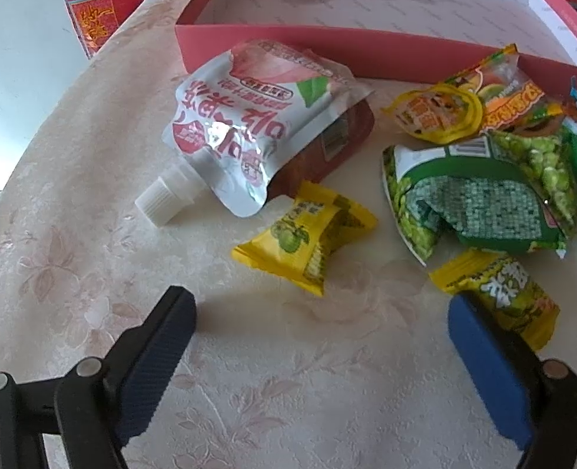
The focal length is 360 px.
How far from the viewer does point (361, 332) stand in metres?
0.115

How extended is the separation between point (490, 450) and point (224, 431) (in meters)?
0.086

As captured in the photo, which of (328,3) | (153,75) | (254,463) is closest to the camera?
(254,463)

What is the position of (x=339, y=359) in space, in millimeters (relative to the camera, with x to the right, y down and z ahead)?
(16, 41, 111)

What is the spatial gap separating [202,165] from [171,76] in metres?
0.093

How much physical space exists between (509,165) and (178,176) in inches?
4.81

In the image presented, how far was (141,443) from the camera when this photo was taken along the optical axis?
3.91 inches

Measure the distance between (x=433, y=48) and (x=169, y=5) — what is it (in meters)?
0.220

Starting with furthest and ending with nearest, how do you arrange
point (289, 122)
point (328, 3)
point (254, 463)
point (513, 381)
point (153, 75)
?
point (328, 3)
point (153, 75)
point (289, 122)
point (254, 463)
point (513, 381)

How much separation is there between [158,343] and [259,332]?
0.126 feet

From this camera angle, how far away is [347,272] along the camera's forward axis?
0.411 ft

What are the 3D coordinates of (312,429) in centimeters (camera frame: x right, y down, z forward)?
(0.6, 6.1, 10.0)

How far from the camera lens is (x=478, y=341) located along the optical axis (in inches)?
3.38

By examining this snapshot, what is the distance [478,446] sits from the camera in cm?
9.1

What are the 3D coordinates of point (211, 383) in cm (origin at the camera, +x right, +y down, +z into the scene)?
(-2.6, 4.9, 10.9)

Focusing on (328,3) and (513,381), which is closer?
(513,381)

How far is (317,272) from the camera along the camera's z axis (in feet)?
0.361

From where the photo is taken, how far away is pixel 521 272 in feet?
0.330

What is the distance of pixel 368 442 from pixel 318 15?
24.4 cm

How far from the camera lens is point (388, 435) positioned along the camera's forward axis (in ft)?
0.319

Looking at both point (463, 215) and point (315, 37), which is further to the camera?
point (315, 37)

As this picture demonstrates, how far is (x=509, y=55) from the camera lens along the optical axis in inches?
5.34

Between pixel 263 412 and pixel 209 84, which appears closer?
pixel 263 412
